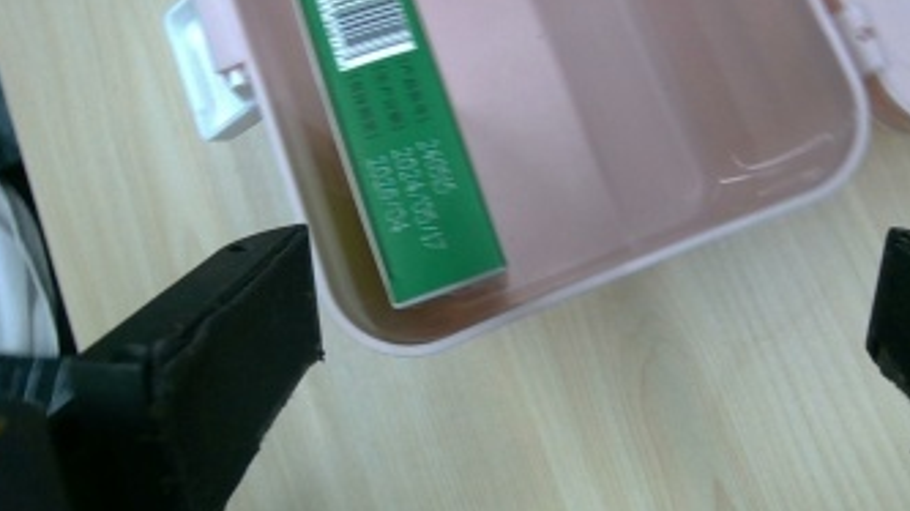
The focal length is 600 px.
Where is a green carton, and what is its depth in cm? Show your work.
Location: (397, 121)
Edges: (338, 136), (446, 100)
Apparent size = sqrt((446 - 338)**2 + (136 - 100)**2) = 114 px
Actual size ~ 2.8 cm
Distance = focal length * actual size / apparent size = 600 * 2.8 / 114 = 14.7 cm
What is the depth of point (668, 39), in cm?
28.8
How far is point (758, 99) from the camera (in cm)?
21.9
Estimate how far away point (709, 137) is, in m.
0.280
